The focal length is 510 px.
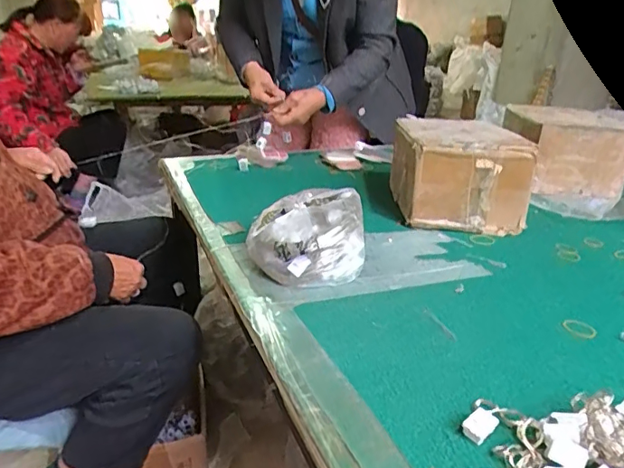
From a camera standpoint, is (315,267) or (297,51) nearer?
(315,267)

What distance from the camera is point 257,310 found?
0.612 m

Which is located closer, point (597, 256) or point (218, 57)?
point (597, 256)

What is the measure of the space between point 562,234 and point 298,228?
1.564 ft

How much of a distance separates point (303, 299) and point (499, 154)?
40.8 centimetres

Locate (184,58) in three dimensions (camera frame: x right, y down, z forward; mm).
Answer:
(-606, -833, 2437)

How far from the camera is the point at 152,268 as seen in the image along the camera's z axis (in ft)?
3.540

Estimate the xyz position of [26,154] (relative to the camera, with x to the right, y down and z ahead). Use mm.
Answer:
(-548, -154, 988)

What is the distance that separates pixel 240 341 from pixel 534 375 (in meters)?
0.837

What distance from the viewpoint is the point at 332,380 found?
501 mm

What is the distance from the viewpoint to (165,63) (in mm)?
2204

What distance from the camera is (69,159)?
2142 mm

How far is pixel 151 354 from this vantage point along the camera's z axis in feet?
2.420

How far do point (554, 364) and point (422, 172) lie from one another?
1.252 ft

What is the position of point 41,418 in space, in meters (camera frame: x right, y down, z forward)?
(-0.431, 0.294, 0.819)

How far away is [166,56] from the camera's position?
7.821 ft

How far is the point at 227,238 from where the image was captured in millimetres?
809

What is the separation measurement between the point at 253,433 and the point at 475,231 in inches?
26.21

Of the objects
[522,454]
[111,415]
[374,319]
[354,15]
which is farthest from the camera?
[354,15]

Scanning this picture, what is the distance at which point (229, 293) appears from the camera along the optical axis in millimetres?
673

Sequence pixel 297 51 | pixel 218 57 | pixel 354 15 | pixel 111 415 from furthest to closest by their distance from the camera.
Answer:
1. pixel 218 57
2. pixel 297 51
3. pixel 354 15
4. pixel 111 415

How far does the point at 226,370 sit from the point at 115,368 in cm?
56.2

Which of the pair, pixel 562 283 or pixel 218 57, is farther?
pixel 218 57
